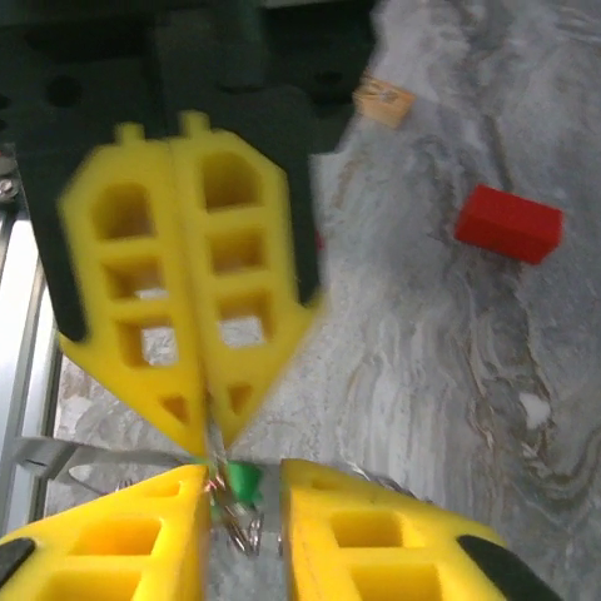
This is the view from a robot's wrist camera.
If each half of the frame held a separate inventory, which half's inventory, left or right, would be missing the red block at pixel (512, 226)?
Options: right | left
left
Suppose the frame were flipped horizontally; would the red block at pixel (512, 226) then be rightward of the small wooden tile at pixel (380, 100)?
Options: no | yes
no
